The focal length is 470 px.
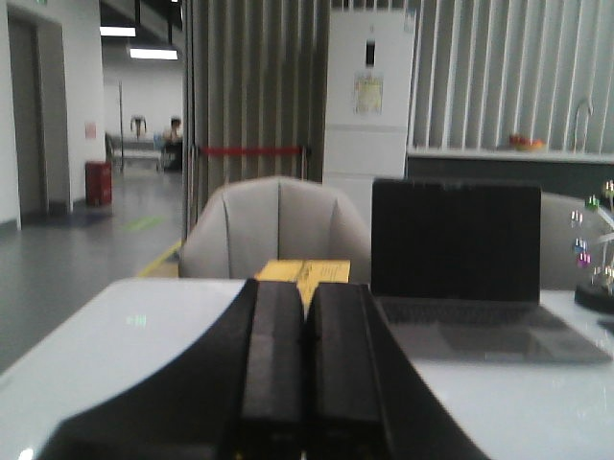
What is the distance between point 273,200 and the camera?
3.940 feet

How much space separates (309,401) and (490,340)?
661mm

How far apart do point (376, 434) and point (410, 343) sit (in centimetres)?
61.2

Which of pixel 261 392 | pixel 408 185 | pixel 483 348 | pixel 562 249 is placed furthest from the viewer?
pixel 562 249

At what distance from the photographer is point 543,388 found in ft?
1.831

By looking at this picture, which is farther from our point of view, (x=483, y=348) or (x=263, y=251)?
(x=263, y=251)

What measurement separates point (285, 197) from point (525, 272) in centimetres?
59.5

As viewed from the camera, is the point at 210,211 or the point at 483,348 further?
the point at 210,211

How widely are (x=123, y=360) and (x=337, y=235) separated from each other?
0.652 metres

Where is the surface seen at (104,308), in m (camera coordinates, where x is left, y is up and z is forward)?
(0.328, -0.160, 0.764)

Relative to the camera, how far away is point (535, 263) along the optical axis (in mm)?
831

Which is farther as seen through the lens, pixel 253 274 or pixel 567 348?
pixel 253 274

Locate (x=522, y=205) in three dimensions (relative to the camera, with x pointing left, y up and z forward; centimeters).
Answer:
(-37.7, 0.6, 83.2)

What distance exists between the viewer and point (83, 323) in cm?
70.2

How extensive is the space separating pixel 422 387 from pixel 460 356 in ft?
1.946

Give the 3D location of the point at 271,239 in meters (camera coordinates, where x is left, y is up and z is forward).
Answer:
(0.090, -0.076, 1.182)

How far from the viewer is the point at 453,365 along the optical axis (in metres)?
0.606

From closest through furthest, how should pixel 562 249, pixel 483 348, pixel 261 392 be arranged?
pixel 261 392, pixel 483 348, pixel 562 249

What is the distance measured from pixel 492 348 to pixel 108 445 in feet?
2.166

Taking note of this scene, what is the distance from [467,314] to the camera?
2.506ft

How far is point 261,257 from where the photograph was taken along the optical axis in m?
1.167

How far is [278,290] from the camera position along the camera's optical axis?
11.1 centimetres

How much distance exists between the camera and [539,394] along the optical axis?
54.3 cm
